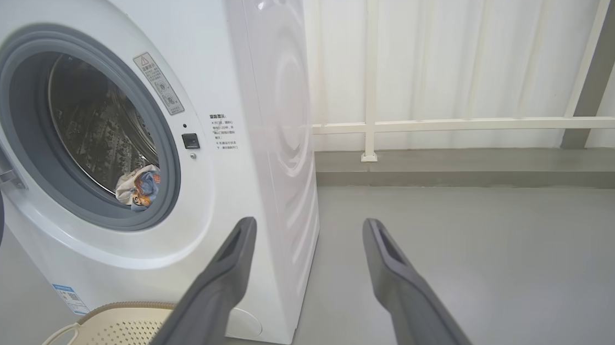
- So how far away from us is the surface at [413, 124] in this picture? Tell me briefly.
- Around 112.4 centimetres.
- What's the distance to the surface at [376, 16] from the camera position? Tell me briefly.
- It's 101.2 centimetres away.
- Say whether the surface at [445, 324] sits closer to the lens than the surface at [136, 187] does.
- yes
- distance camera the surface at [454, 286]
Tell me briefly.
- Estimated at 63.9 centimetres.
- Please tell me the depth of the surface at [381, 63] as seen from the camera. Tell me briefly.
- About 111.0 centimetres from the camera.
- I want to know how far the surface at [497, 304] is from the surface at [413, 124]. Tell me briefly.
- Around 73.3 centimetres, point to point.
